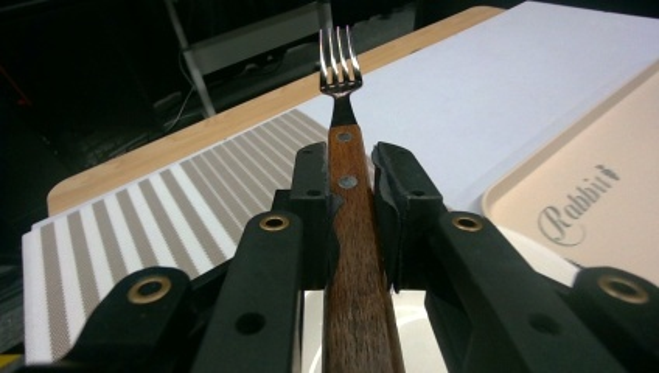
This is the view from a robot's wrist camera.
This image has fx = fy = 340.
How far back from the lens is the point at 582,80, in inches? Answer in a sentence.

In camera coordinates, the point at 582,80 has a depth of 15.6 in.

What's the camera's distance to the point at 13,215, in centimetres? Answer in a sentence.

The camera sees the point at 13,215 at a depth of 122.7 cm.

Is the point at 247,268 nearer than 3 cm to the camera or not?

No

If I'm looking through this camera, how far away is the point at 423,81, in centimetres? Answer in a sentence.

The distance from the camera to the point at 423,81 is 43.8 cm.

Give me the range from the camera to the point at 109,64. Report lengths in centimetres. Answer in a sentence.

The point at 109,64 is at a depth of 142.2 cm.

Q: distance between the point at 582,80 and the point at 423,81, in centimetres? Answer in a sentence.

The point at 582,80 and the point at 423,81 are 18.3 cm apart.

